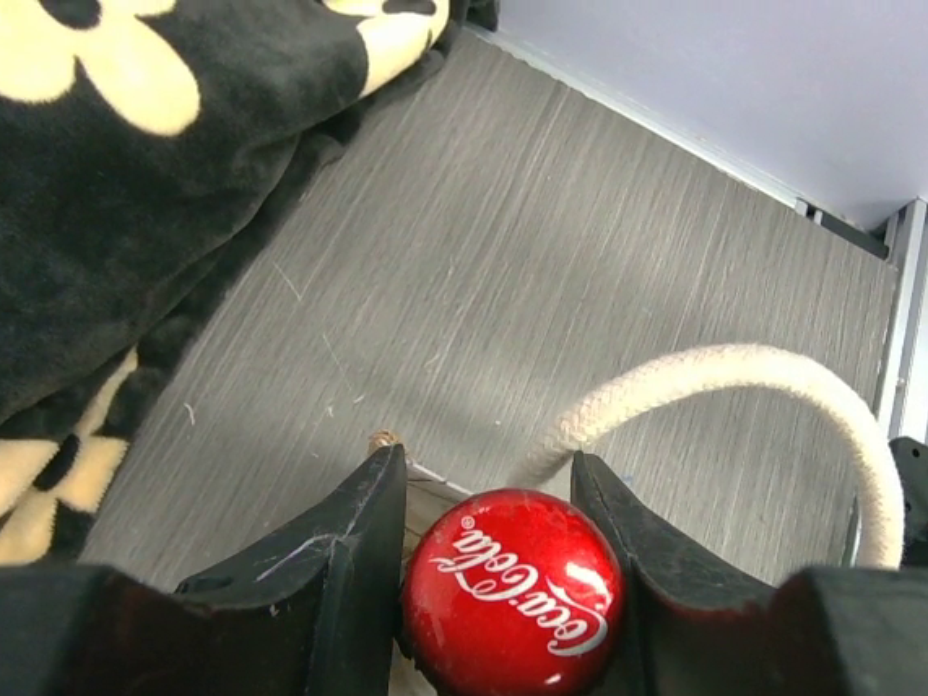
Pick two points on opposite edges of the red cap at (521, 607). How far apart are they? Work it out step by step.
Real span ≈ 3.1 cm
Edge pixels: (405, 578), (616, 631)
Span in the image = √((616 - 405)² + (631 - 578)²) = 218 px
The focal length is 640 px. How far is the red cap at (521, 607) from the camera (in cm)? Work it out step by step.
Depth = focal length · real span / span in the image = 640 · 3.1 / 218 = 9.1 cm
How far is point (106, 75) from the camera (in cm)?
24.6
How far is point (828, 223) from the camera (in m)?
0.511
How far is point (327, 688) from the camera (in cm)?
7.4
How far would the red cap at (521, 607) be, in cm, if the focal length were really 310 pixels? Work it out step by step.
Depth = focal length · real span / span in the image = 310 · 3.1 / 218 = 4.4 cm
